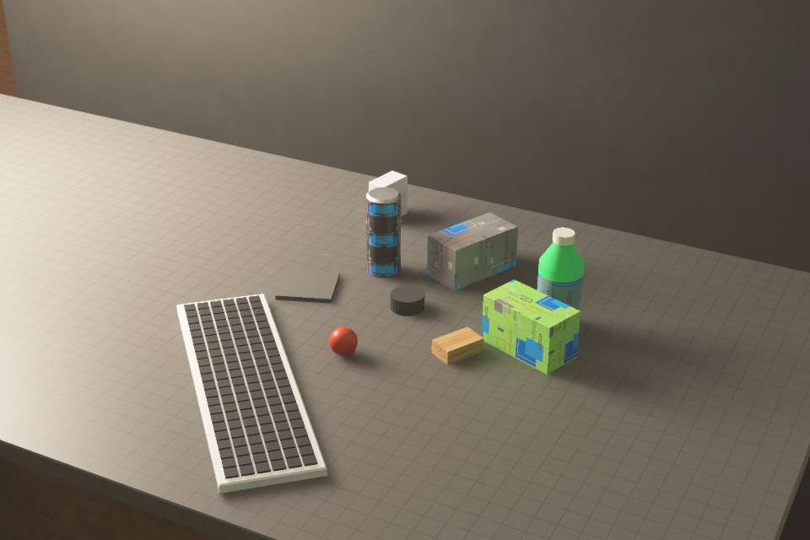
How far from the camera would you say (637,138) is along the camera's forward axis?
223.3 centimetres

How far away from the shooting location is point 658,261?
2007 millimetres

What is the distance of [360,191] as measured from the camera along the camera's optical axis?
2222mm

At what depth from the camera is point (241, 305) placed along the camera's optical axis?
6.046 feet

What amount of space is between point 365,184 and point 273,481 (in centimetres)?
85.5

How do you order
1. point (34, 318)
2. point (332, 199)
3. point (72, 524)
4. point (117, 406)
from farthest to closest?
1. point (72, 524)
2. point (332, 199)
3. point (34, 318)
4. point (117, 406)

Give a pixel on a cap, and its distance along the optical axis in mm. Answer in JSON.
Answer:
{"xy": [407, 300], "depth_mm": 1845}

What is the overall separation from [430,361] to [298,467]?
0.304m

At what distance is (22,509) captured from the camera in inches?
113.99

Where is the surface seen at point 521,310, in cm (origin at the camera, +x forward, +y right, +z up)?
(172.2, 15.8, -5.5)

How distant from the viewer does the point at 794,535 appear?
2443 mm

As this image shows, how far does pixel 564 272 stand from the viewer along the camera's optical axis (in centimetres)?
175.0

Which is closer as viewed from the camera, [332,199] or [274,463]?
[274,463]

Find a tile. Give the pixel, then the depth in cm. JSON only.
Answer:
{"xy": [307, 285], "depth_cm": 191.3}

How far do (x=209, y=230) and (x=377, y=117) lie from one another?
1.703 ft

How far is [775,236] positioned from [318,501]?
3.553 ft

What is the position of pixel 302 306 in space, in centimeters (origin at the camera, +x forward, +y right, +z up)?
(187.3, -15.2, -5.4)

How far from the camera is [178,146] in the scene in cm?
239.2
